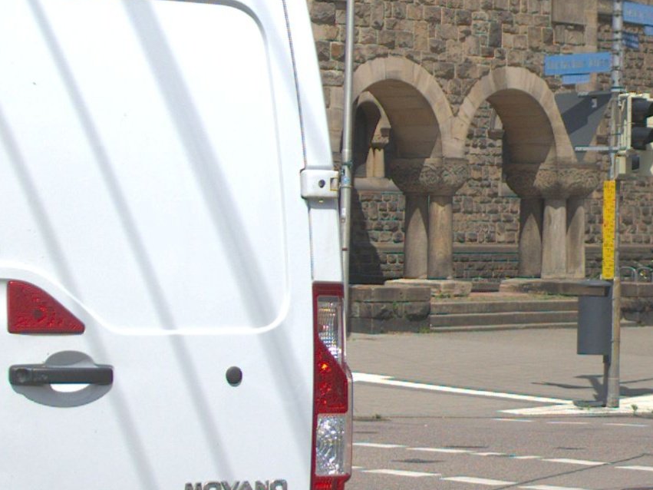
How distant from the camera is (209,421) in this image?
648 cm

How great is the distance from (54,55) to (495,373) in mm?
23691

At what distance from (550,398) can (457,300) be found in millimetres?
10711

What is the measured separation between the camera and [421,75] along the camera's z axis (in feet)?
128

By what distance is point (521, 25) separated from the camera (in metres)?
40.5

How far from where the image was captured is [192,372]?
6433 millimetres

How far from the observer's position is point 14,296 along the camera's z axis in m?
6.26

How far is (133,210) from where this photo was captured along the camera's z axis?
6.41m

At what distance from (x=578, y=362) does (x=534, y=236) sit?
20.7m

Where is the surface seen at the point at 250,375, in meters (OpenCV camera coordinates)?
(-0.19, 0.32, 6.48)

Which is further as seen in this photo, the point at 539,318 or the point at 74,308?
the point at 539,318

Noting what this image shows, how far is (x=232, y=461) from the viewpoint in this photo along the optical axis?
6.45m

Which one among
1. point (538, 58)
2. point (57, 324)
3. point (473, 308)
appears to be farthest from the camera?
point (538, 58)

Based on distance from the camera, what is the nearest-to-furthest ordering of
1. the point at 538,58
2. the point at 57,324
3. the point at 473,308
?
the point at 57,324 → the point at 473,308 → the point at 538,58

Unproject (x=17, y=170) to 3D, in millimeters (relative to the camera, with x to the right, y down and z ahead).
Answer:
(-740, -175, 6307)

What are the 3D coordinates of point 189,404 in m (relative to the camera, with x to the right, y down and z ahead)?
(-0.33, 0.38, 6.40)

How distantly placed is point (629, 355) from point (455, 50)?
8573 millimetres

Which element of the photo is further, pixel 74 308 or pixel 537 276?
pixel 537 276

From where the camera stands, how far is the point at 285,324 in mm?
6573

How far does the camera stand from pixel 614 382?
29060mm

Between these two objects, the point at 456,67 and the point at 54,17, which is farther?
the point at 456,67

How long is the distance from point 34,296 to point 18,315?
0.19 ft

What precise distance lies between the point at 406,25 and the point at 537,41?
3.03 m
